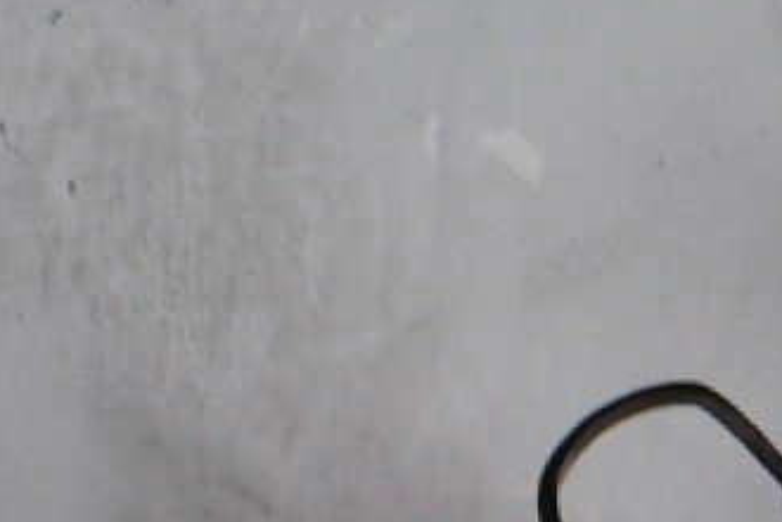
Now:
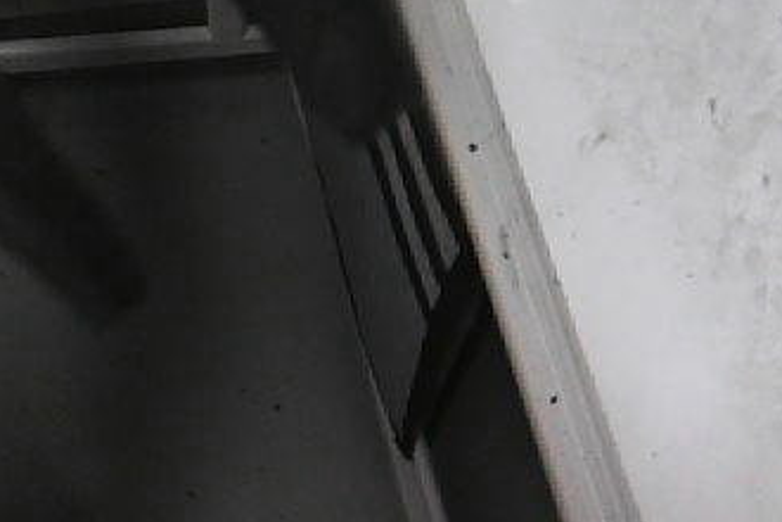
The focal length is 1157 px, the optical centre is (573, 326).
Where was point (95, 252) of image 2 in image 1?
moved
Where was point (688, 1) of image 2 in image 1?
out of view
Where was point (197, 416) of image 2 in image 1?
out of view
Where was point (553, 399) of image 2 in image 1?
out of view
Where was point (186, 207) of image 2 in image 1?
out of view
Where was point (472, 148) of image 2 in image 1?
out of view
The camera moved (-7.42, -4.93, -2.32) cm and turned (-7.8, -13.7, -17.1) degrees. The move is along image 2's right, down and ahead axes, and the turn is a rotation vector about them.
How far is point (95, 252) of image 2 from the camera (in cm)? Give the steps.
Match in image 1: it moved, so can't triangulate
Estimated depth ≈ 14.3 cm
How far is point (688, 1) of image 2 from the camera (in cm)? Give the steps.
Match in image 1: out of view, so can't triangulate
Estimated depth ≈ 29.8 cm
